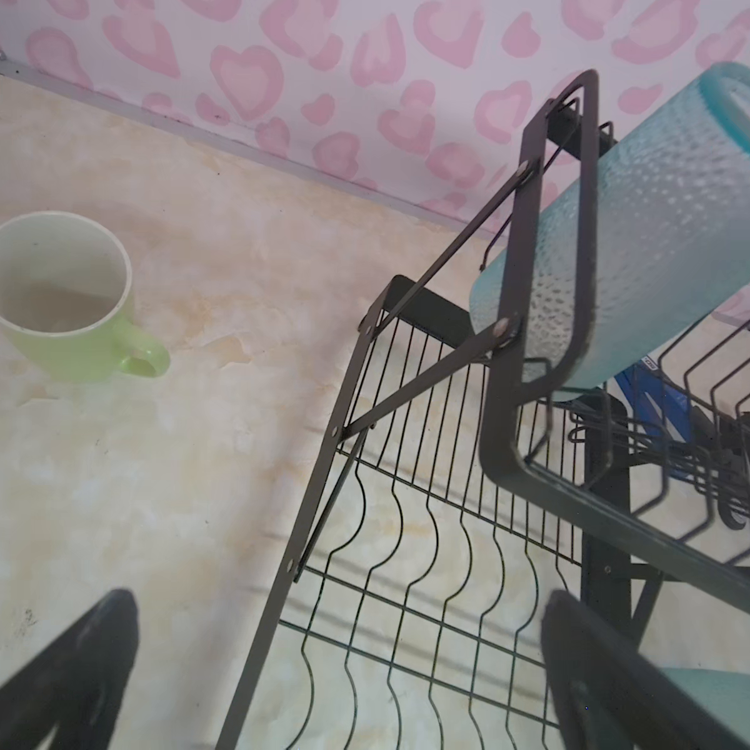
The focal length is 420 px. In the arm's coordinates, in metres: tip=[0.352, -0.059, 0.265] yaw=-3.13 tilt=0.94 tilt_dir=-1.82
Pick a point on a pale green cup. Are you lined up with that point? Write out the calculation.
Pale green cup: pixel (52, 277)
Going straight down, the gripper lands at: (214, 593)
Error right in the image ≈ -0.141 m
Error up in the image ≈ 0.197 m
Image right, in the arm's axes = (cos(yaw), sin(yaw)) = (cos(-3.13), sin(-3.13)) = (-1.000, -0.012)
Image up, in the arm's axes = (-sin(yaw), cos(yaw)) = (0.012, -1.000)
Move = error right · image right + error up · image up = -0.141 · (-1.000, -0.012) + 0.197 · (0.012, -1.000) = (0.143, -0.195) m
Target = tip + move = (0.352, -0.059) + (0.143, -0.195) = (0.495, -0.254) m
Length of the move = √(0.143² + (-0.195)²) = 0.242 m
Lined up (within 0.02 m)? 0.242 ≥ 0.02, so no
